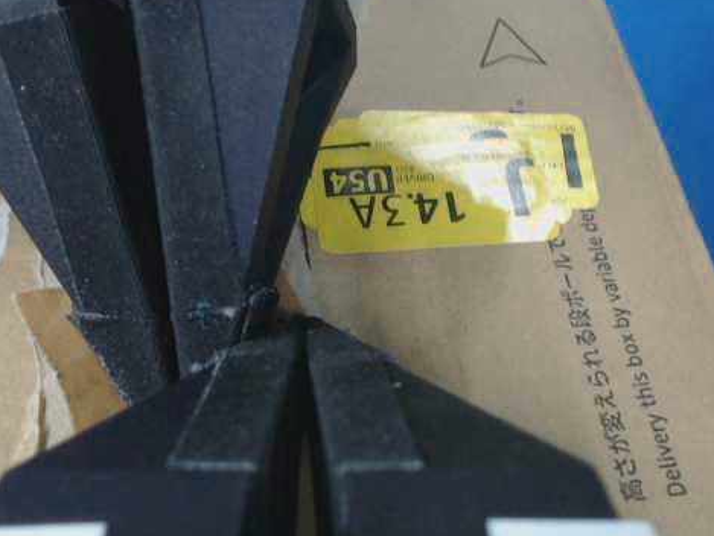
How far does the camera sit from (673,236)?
0.195m

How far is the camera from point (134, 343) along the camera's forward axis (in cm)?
12.6

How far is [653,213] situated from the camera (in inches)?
7.78

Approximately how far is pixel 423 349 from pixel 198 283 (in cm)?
6.5

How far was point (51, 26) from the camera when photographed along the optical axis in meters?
0.114

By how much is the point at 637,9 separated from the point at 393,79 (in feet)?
0.689

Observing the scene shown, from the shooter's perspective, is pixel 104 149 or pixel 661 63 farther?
pixel 661 63

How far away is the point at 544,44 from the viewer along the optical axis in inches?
8.72

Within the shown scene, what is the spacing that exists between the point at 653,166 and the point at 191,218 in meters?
0.120

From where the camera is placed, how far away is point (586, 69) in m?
0.219

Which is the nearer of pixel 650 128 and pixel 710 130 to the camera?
pixel 650 128

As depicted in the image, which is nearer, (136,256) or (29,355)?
(136,256)

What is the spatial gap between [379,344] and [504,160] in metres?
0.051

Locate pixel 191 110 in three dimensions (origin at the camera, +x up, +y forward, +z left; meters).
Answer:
(0.018, 0.113, 0.019)

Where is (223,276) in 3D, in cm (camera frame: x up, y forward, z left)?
(-0.1, 11.8, 1.6)

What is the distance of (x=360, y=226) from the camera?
0.188m

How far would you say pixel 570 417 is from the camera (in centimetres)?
17.0

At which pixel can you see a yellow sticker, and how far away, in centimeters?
(442, 203), 19.3 centimeters
